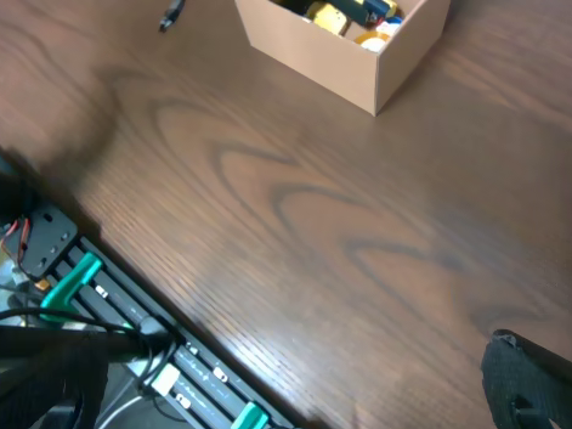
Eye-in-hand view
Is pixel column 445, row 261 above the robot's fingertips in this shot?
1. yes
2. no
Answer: 1.
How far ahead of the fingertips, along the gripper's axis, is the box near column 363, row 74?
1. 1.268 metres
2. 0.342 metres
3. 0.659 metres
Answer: 2.
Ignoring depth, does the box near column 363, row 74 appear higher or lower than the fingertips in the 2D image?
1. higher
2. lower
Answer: 1.
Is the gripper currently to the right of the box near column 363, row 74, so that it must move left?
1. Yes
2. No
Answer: 2.
